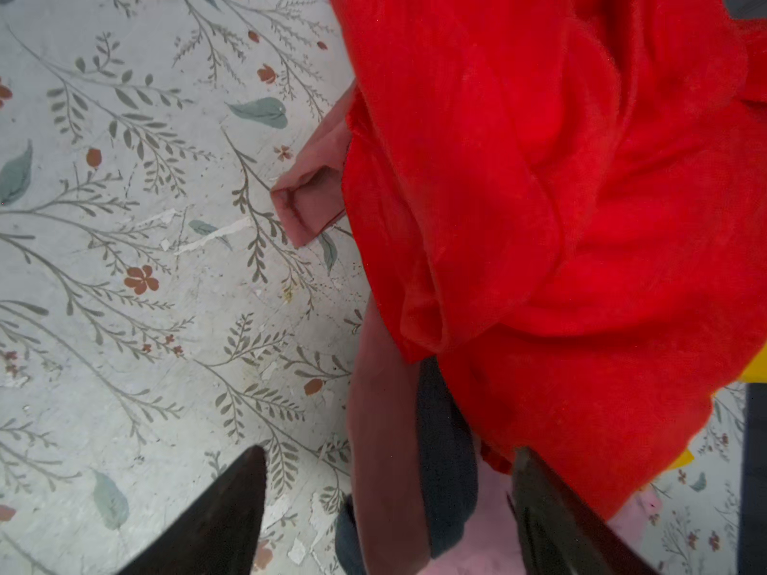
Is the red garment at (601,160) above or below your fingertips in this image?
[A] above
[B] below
[A]
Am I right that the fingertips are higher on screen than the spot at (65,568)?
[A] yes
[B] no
[A]
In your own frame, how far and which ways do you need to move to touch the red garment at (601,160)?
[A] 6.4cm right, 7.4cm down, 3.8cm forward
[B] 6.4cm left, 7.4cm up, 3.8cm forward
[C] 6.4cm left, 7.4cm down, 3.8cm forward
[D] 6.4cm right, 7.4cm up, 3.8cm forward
[D]
